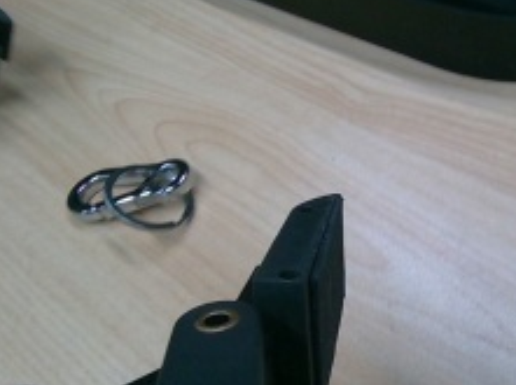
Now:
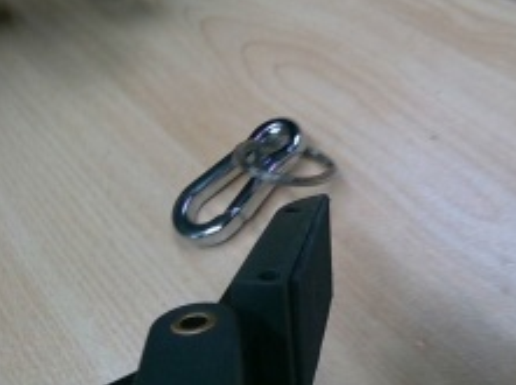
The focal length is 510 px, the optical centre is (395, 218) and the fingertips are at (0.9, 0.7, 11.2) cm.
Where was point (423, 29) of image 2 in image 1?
[319, 103]
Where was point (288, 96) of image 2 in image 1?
[199, 169]
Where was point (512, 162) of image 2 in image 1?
[395, 216]
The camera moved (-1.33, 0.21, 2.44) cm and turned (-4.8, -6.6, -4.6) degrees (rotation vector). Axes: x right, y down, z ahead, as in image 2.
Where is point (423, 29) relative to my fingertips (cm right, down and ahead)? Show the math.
In image 1: (319, 103)
Lens distortion: small
Corrected for the turn = (319, 103) rotated by (4.8, 6.6, 4.6) degrees = (388, 55)
Shift in x = 388 - 423 = -35 px
Pixels from centre = 388 - 395 = -7 px
Depth = (focal length × move right - pixels from centre × move ahead) / shift = (510 × (-1.33) - (-7) × 2.44) / (-35) = (-678.3 - (-17.08)) / (-35) = -661.22 / (-35) = 18.9 cm
Right of the camera = (x - centre x) × depth / focal length = (423 - 395) × 18.9 / 510 = 1.0 cm
Down from the camera = (y - centre y) × depth / focal length = (29 - 218) × 18.9 / 510 = -7.0 cm
From the fingertips = (right, down, depth) - fingertips = (1.0, -7.0, 18.9) - (0.9, 0.7, 11.2) = (0.1, -7.7, 7.7) cm
If I closed now, would that point be between the fingertips? no
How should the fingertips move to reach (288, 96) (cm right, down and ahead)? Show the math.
In image 1: (199, 169)
Lens distortion: small
Corrected for the turn = (199, 169) rotated by (4.8, 6.6, 4.6) degrees = (268, 115)
Shift in x = 268 - 288 = -20 px
Pixels from centre = 268 - 395 = -127 px
Depth = (focal length × move right - pixels from centre × move ahead) / shift = (510 × (-1.33) - (-127) × 2.44) / (-20) = (-678.3 - (-309.88)) / (-20) = -368.42 / (-20) = 18.4 cm
Right of the camera = (x - centre x) × depth / focal length = (288 - 395) × 18.4 / 510 = -3.9 cm
Down from the camera = (y - centre y) × depth / focal length = (96 - 218) × 18.4 / 510 = -4.4 cm
From the fingertips = (right, down, depth) - fingertips = (-3.9, -4.4, 18.4) - (0.9, 0.7, 11.2) = (-4.8, -5.1, 7.2) cm
If I closed now, would that point be between the fingertips? no
